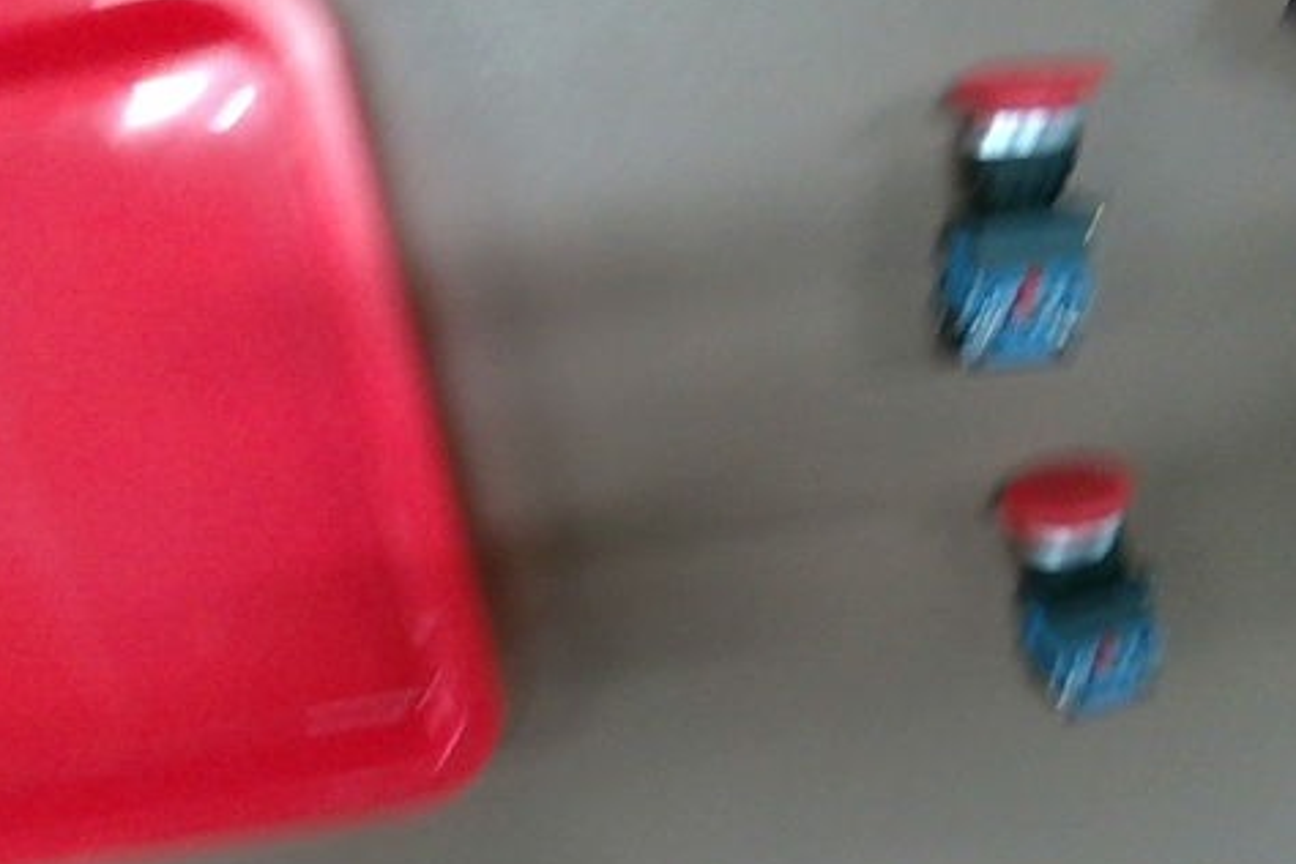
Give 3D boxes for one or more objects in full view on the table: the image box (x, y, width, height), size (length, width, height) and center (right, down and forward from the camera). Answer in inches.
- blue bottle with red cap: [938, 57, 172, 312], [3.2, 1.7, 0.9], [4.2, -2.4, 12.9] in
- blue bottle with red cap: [998, 457, 167, 259], [3.2, 1.7, 1.1], [5.5, 2.0, 14.2] in

